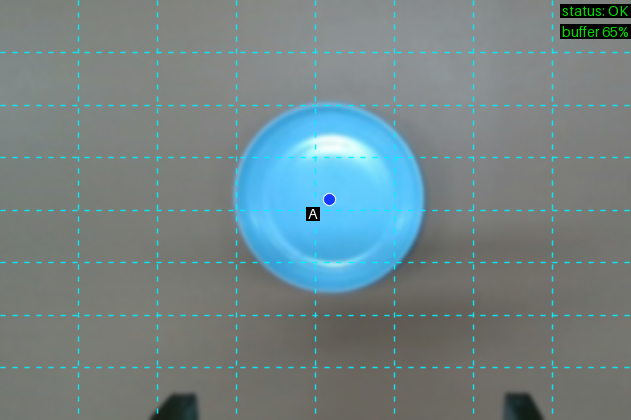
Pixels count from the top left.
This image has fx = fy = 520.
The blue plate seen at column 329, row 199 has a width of 8 inches.
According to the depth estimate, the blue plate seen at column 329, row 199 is 22 inches from the camera.
